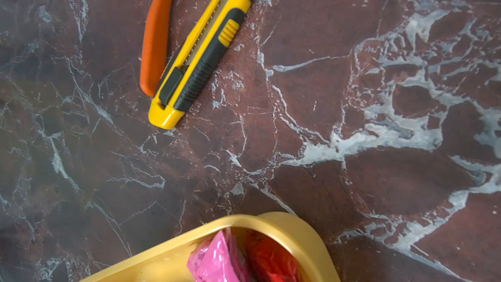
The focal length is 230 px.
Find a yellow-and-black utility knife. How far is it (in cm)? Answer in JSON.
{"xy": [188, 72], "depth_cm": 19.8}
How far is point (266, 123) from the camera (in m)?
0.194
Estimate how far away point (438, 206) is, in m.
0.151
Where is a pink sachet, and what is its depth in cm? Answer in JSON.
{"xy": [215, 263], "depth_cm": 14.1}
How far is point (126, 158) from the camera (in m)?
0.259
